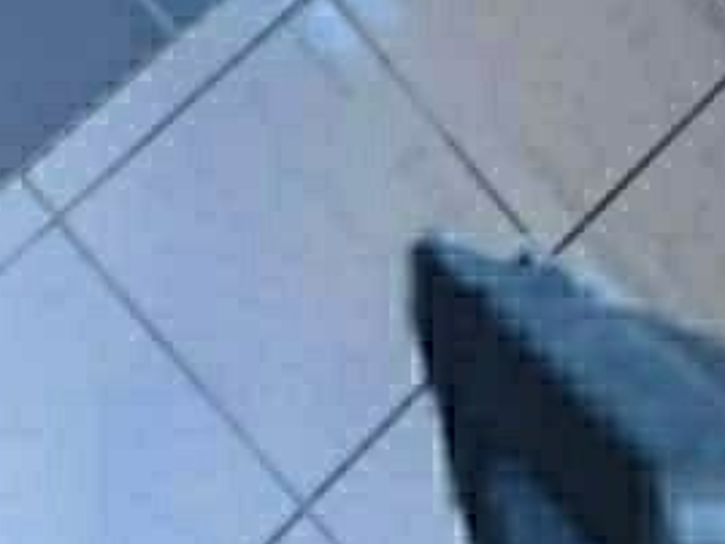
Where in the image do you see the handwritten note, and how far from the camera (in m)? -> No handwritten note visible.
distance from camera to the tiled floor @ (217, 466)? No need to be exact. -> 1.3 metres.
